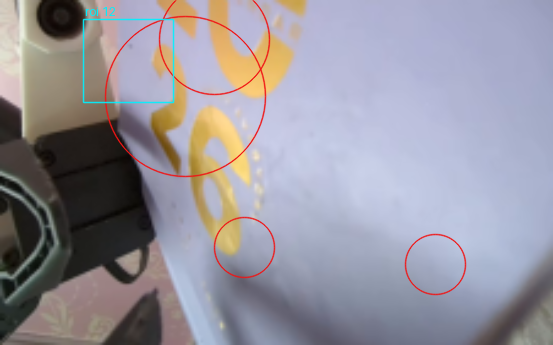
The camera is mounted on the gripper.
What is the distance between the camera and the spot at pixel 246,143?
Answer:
74 mm.
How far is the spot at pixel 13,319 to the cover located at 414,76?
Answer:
317 mm.
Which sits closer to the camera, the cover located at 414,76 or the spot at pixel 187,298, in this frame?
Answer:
The cover located at 414,76.
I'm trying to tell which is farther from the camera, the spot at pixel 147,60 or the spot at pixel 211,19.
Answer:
The spot at pixel 147,60.
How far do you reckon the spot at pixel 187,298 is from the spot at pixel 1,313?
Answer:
211 mm.
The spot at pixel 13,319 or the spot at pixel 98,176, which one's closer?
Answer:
The spot at pixel 98,176.
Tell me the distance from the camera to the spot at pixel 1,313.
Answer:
256 mm.
